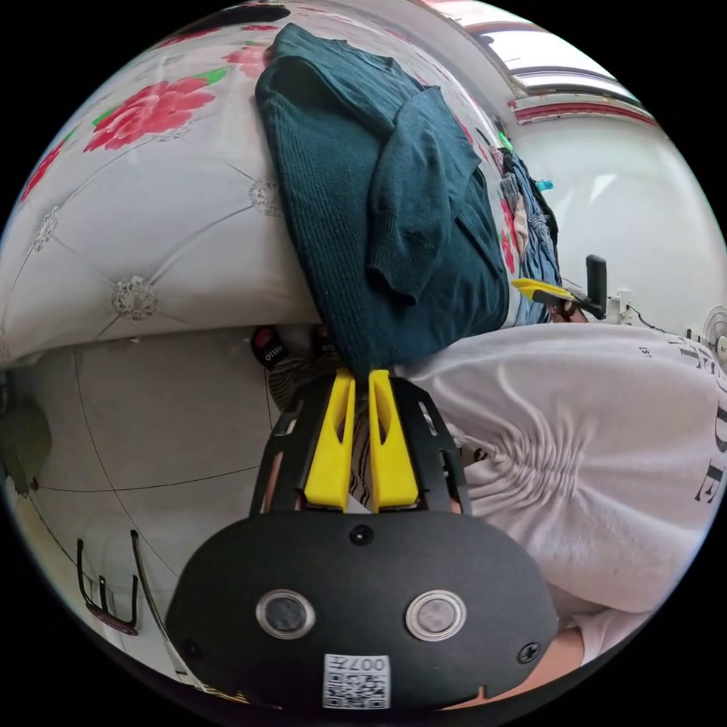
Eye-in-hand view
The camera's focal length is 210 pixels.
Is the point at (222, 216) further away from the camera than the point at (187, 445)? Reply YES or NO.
NO
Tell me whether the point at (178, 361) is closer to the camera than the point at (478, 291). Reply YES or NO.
NO
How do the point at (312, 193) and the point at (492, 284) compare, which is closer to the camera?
the point at (312, 193)
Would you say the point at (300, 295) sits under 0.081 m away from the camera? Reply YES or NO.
NO
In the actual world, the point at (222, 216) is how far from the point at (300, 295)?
around 0.08 m
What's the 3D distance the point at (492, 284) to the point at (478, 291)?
around 0.08 m
